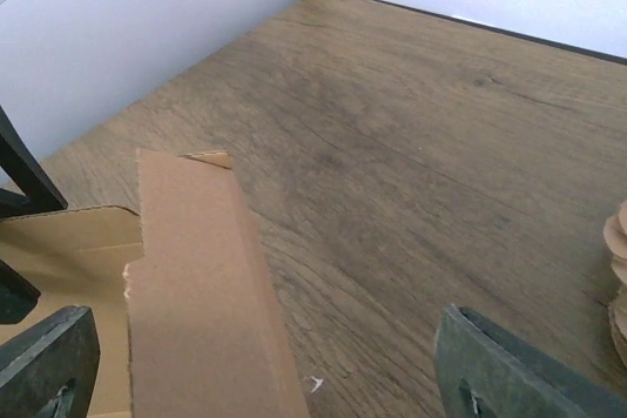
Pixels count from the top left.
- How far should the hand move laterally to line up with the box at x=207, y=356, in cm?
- Left: 1.3 centimetres
